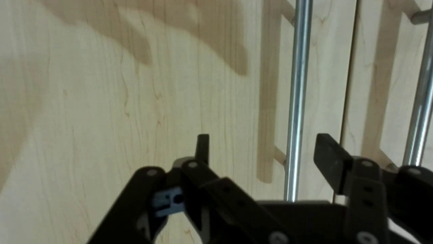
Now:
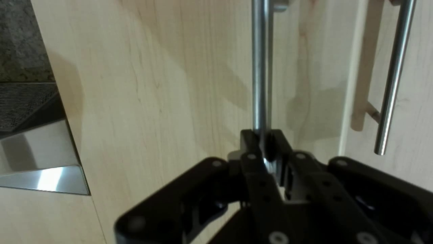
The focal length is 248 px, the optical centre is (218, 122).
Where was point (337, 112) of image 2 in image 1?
hidden
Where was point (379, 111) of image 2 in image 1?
[394, 162]
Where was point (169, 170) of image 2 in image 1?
hidden
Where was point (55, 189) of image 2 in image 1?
out of view
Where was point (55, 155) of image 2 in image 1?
out of view
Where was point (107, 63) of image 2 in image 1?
[30, 84]
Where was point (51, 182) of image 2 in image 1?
out of view
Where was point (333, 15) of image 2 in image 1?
[334, 34]
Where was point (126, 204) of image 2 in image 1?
out of view
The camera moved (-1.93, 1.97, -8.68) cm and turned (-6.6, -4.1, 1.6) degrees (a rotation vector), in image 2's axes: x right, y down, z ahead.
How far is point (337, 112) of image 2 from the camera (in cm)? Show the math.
Match in image 1: hidden, so can't triangulate
Depth by eye ≈ 31.2 cm
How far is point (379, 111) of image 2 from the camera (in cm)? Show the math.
Match in image 1: (394, 162)
Lens distortion: small
With the camera's turn undone = (394, 162) rotated by (6.6, 4.1, -1.6) degrees = (421, 129)
Parallax in x = 421 − 379 = 42 px
Pixels from centre = 421 − 218 = 203 px
Depth = (focal length × move right − pixels from centre × move ahead) / parallax = (248 × (-1.93) − 203 × (-8.68)) / 42 = (-478.64 − (-1762.04)) / 42 = 1283.4 / 42 = 30.6 cm
